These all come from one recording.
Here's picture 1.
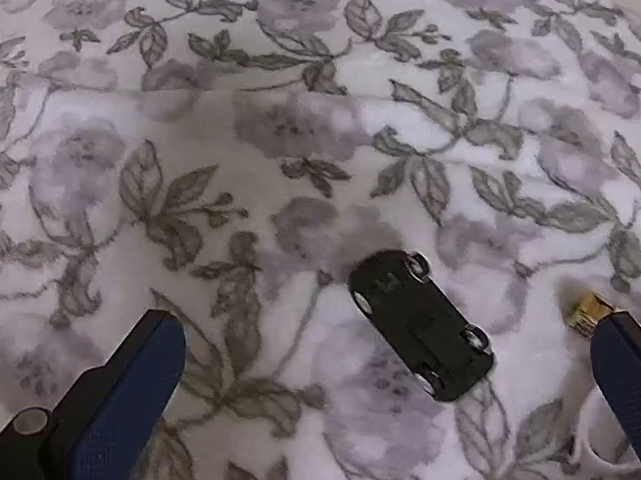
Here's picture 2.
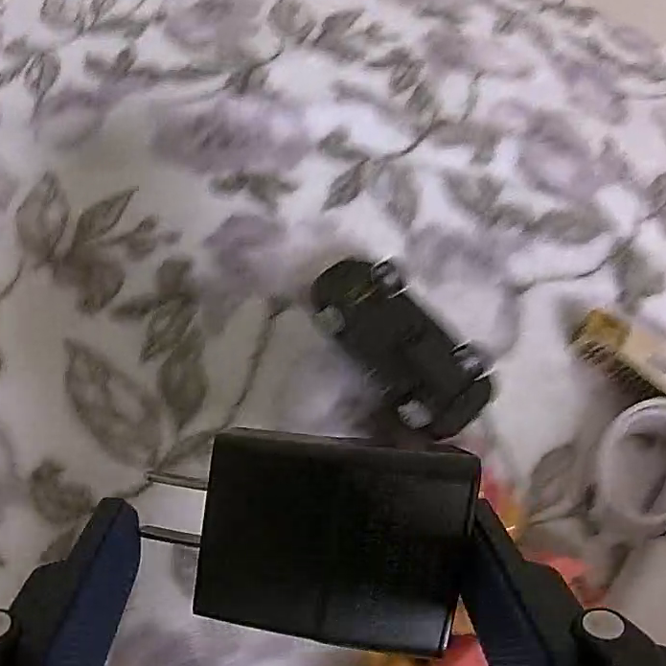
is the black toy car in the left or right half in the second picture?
Right.
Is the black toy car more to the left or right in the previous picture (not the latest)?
Right.
